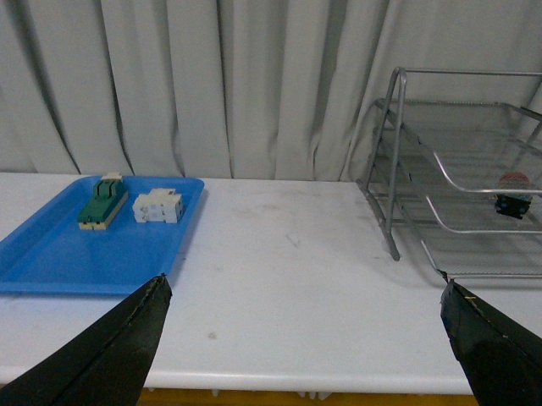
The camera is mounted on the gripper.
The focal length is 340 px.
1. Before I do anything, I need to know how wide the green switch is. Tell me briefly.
I'd estimate 5.2 cm.
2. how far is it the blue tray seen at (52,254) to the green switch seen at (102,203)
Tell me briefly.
~11.3 cm
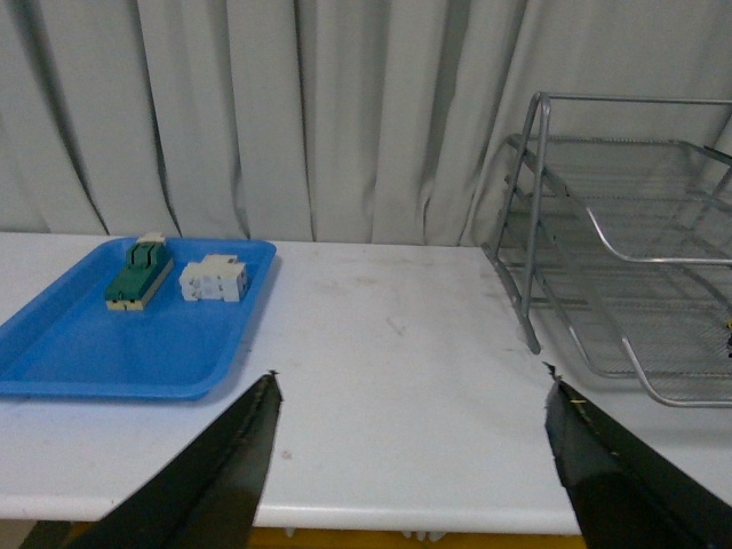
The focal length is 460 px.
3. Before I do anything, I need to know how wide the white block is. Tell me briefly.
I'd estimate 8.3 cm.
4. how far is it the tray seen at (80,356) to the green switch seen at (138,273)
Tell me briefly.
~12.7 cm
